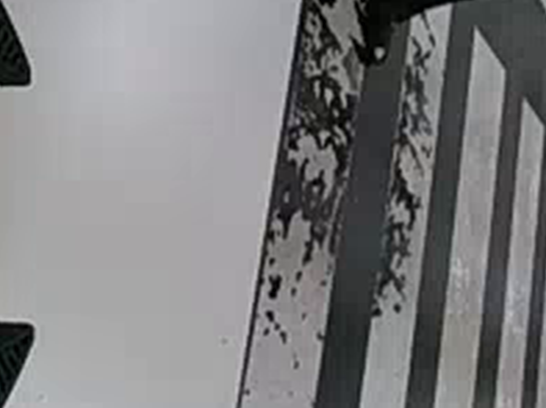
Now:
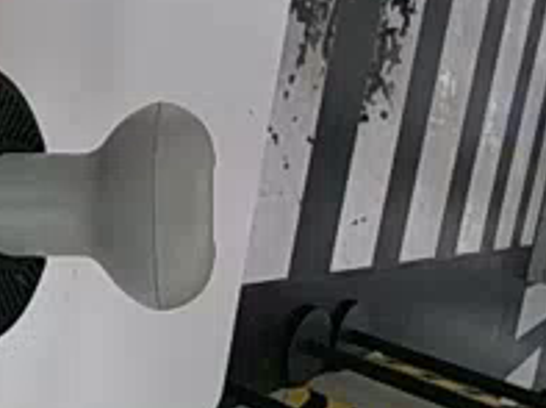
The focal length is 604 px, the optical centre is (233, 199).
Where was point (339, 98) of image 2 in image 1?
[349, 294]
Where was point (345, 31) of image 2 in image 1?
[348, 229]
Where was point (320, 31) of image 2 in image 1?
[326, 229]
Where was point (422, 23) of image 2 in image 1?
[429, 217]
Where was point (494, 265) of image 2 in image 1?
out of view
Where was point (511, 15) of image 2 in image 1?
[518, 206]
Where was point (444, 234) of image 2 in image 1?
out of view
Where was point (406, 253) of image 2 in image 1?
out of view
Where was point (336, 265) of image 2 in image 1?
out of view
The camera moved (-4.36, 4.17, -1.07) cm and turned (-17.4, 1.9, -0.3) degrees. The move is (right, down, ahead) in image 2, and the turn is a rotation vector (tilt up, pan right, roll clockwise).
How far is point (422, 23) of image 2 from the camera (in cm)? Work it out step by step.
Same point in image 1: (429, 217)
Lens distortion: small
With the camera's turn undone = (429, 217) rotated by (17.4, -1.9, 0.3) degrees = (414, 31)
Shift in x = 414 − 422 = -8 px, too small to triangulate
Estimated depth ≈ 267.3 cm
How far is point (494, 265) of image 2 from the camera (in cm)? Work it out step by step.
Same point in image 1: out of view, so can't triangulate
Estimated depth ≈ 464.9 cm
